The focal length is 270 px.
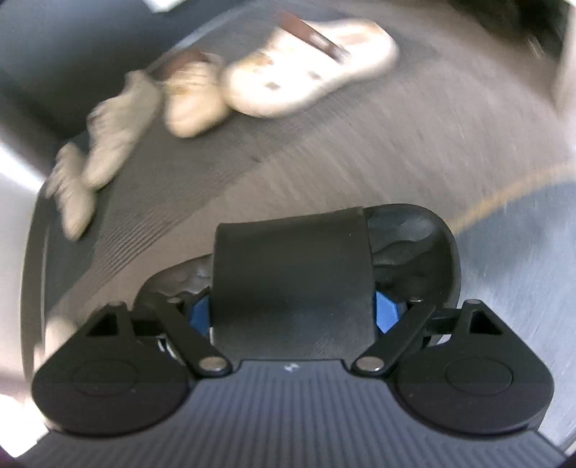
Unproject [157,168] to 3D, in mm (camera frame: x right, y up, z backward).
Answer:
(-233, 103, -416)

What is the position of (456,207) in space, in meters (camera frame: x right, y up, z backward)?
(0.155, 0.019, -0.220)

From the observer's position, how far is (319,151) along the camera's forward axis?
302mm

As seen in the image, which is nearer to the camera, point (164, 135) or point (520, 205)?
point (520, 205)

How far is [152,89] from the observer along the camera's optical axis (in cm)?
47.6

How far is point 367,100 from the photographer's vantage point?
1.024ft

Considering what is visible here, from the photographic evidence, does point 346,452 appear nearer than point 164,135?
Yes

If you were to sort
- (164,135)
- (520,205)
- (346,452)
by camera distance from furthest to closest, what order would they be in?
(164,135)
(520,205)
(346,452)

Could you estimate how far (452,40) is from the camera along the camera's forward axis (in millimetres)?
318

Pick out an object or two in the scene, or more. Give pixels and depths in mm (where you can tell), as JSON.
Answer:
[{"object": "clogs", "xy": [193, 101], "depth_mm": 343}, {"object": "black slide sandal", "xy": [292, 284]}]

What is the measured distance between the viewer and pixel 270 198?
29.7cm

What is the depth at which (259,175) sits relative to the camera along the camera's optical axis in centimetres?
31.9

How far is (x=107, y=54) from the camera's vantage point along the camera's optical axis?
0.594m

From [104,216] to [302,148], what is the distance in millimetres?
401

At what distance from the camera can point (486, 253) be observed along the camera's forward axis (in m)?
0.193

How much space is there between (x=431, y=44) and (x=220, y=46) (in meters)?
0.521

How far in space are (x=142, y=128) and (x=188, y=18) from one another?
0.500 metres

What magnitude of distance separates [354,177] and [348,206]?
35 mm
